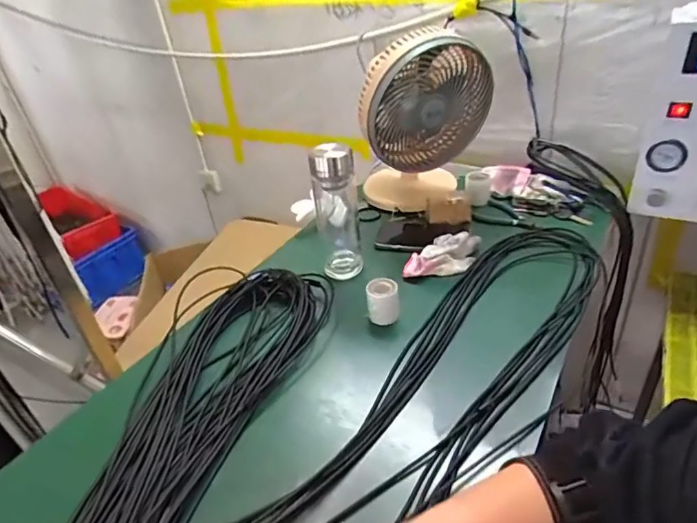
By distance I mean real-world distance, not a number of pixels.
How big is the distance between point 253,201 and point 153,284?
0.542 m

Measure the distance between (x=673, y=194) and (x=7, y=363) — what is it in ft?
6.466

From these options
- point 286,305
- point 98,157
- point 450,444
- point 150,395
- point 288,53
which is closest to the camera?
point 450,444

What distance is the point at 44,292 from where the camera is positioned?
3.372 ft

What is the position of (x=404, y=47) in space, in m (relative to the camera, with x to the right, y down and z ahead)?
(0.086, -0.329, 0.740)

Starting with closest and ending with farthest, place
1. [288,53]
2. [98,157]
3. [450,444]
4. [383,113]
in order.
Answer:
[450,444] < [383,113] < [288,53] < [98,157]

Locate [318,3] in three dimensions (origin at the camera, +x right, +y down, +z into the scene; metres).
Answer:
(-0.073, -0.624, 1.159)

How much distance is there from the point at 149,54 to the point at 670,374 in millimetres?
1602

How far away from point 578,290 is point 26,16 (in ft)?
6.725

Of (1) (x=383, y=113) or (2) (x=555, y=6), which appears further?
(2) (x=555, y=6)

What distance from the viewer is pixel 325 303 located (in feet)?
2.380

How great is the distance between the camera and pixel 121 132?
1.942 m

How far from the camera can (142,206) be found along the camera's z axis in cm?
226.2

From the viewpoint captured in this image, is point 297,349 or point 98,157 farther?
point 98,157

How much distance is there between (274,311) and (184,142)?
1.340 m

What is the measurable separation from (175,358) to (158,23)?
4.064ft

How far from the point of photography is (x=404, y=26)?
1.110 metres

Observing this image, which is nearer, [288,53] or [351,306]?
[351,306]

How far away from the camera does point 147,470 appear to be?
1.646ft

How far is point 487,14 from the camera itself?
1065 mm

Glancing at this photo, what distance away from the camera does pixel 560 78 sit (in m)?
1.018

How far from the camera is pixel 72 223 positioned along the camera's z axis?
204.9cm

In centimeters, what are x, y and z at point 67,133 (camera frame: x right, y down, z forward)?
(-119.5, -54.3, 204.1)
